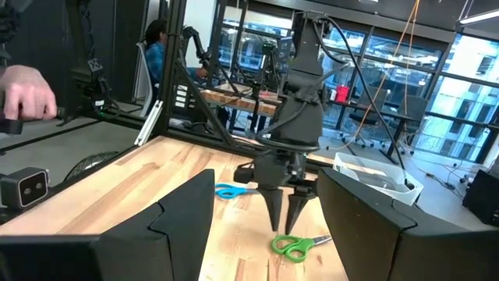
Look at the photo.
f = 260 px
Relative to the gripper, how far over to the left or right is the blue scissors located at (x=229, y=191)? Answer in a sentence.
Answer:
The off-center distance of the blue scissors located at (x=229, y=191) from the gripper centerline is 5.2 centimetres left.
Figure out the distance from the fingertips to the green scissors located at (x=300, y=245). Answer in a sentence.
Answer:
The distance from the fingertips to the green scissors located at (x=300, y=245) is 36.3 centimetres.
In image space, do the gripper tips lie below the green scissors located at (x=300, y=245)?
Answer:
No.
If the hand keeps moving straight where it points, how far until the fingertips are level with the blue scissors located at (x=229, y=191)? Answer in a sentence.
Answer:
In the pointing direction, the distance still to close between the jaws and the blue scissors located at (x=229, y=191) is 37.2 centimetres.
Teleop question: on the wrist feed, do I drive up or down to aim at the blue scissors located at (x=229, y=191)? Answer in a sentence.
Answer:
Seen from the hand camera, aiming at the blue scissors located at (x=229, y=191) calls for a shift down.
